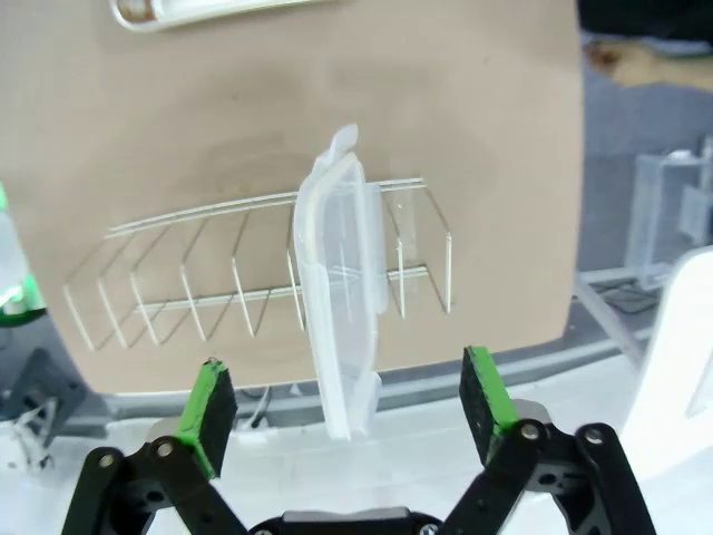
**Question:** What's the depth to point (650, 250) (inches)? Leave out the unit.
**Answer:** 51.3

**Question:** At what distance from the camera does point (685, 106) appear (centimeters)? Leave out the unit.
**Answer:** 110.5

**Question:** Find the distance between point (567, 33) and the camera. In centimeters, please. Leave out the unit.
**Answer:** 28.2

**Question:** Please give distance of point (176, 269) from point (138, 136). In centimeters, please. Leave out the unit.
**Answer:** 13.2

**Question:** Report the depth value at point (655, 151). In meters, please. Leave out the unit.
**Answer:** 1.196

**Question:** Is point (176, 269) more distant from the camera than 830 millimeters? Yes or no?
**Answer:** No.

